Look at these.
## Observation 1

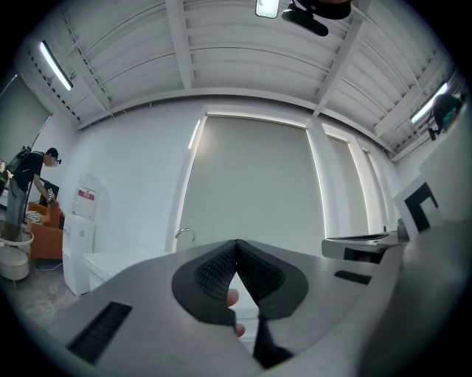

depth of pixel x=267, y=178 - 113 centimeters
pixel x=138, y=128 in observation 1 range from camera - 116 centimeters
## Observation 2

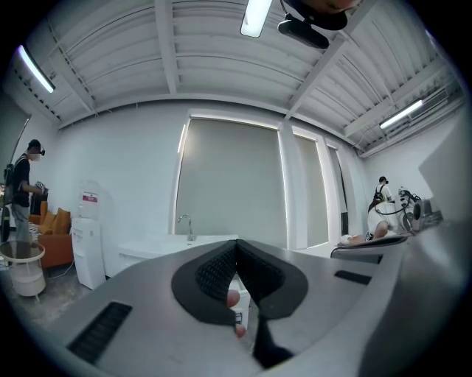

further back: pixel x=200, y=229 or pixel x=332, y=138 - Pixel x=332, y=138
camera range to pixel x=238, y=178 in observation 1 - 112 centimeters
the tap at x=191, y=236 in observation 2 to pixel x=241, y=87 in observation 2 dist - 210 centimeters
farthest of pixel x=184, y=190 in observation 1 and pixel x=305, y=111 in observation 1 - Pixel x=305, y=111 in observation 1
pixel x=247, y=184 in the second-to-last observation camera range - 110 centimeters
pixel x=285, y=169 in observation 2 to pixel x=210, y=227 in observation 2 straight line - 136 centimeters
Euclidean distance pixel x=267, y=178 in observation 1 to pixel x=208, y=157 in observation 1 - 68 centimeters
